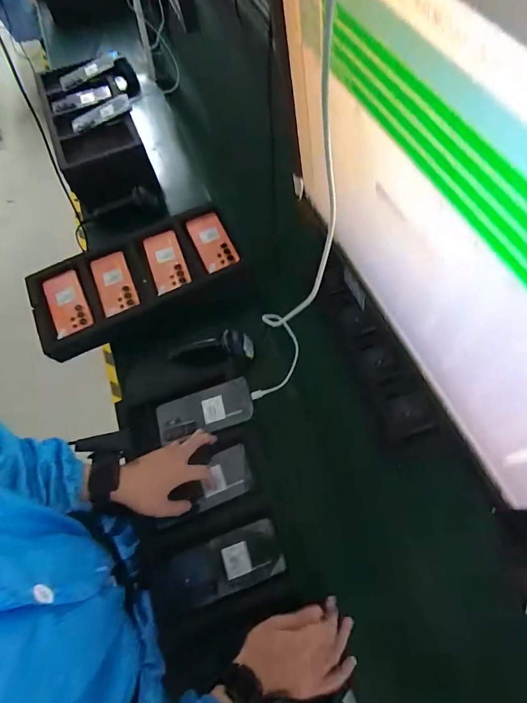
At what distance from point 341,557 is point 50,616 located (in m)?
0.405

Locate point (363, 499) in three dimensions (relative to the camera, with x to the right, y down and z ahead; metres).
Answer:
(0.162, 0.240, 0.606)

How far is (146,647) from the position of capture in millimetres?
472

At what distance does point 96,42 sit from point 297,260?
6.558ft

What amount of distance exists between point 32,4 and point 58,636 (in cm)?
260.8

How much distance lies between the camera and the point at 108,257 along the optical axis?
2.919ft

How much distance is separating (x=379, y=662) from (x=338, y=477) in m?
0.351

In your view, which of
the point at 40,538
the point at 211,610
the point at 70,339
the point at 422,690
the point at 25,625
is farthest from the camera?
the point at 70,339

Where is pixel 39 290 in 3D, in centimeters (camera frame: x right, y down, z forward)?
(-50.7, -13.9, 84.9)

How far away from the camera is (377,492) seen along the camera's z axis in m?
0.611

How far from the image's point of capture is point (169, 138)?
1250 mm

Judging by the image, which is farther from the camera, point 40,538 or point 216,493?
point 216,493

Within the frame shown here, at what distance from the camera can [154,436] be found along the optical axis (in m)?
0.652

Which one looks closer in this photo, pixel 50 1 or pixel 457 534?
pixel 457 534

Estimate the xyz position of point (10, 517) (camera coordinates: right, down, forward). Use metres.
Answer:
(-0.232, 0.152, 0.344)

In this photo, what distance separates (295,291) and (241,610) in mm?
609

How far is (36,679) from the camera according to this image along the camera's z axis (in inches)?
10.87

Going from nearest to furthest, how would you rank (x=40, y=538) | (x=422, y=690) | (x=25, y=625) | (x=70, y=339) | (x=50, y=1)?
(x=25, y=625) → (x=40, y=538) → (x=422, y=690) → (x=70, y=339) → (x=50, y=1)

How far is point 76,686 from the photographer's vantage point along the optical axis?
302 mm

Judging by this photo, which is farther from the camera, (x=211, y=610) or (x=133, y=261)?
(x=133, y=261)

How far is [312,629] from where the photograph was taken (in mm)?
464

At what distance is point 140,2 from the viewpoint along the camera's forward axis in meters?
1.257

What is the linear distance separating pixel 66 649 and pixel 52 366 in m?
1.881
